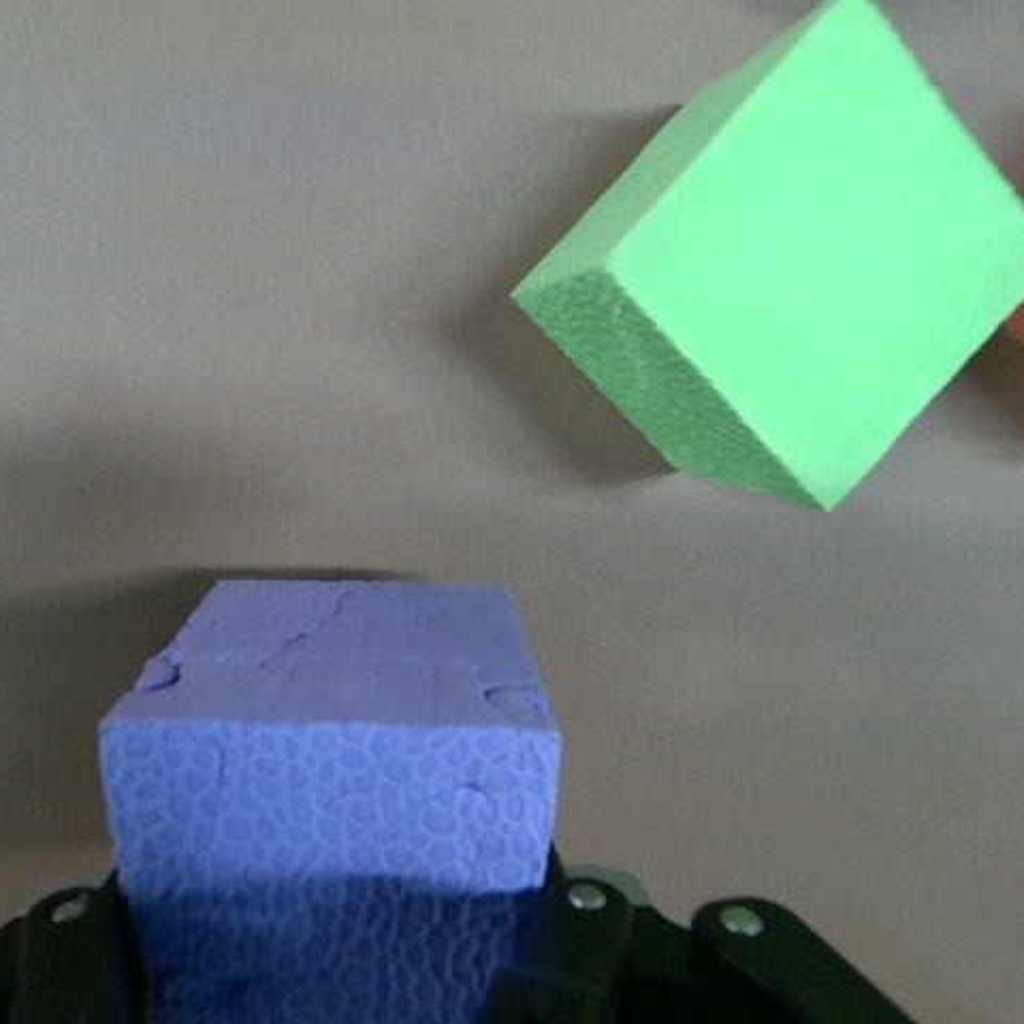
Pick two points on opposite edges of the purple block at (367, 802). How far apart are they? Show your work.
Physical size ≈ 5.7 cm
Endpoints: (107, 802), (555, 802)
Size in the image = 555 - 107 = 448 px
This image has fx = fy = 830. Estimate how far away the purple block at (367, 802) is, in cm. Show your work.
Depth = focal length · physical size / size in the image = 830 · 5.7 / 448 = 10.6 cm
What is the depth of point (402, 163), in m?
0.182
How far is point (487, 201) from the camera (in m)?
0.185
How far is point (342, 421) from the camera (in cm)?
19.1
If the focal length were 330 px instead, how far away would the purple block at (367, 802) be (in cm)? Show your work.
Depth = focal length · physical size / size in the image = 330 · 5.7 / 448 = 4.2 cm
